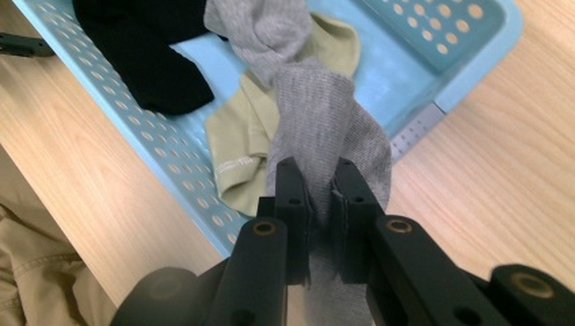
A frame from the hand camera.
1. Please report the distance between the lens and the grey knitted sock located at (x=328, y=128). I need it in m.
0.090 m.
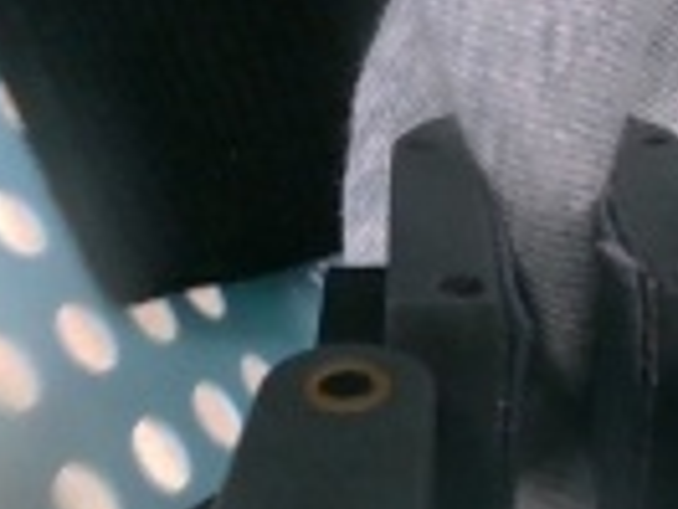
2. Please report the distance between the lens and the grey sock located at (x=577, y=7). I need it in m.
0.087 m.
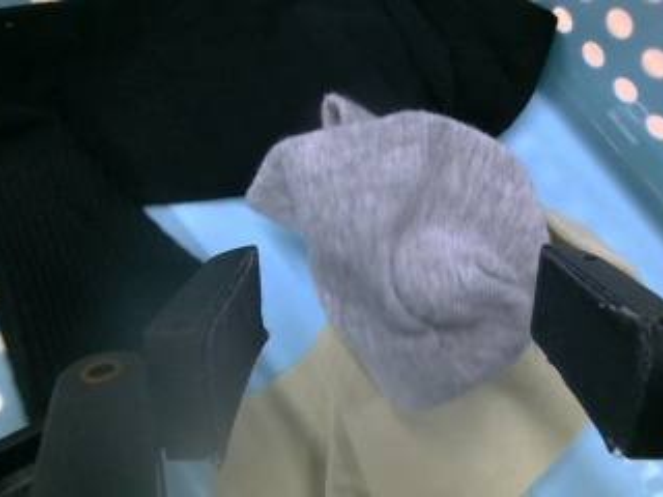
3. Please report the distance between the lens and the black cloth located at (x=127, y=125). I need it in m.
0.170 m.
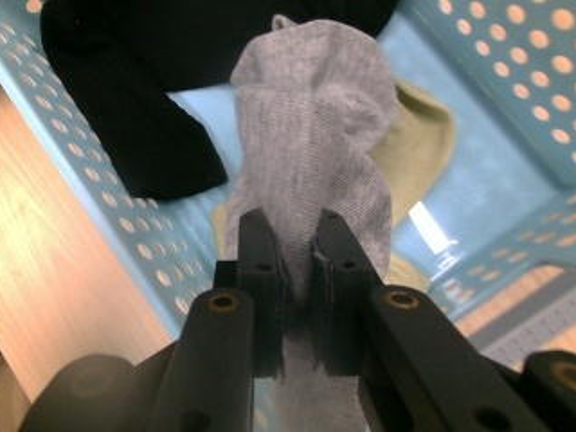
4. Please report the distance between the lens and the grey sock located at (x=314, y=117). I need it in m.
0.090 m.
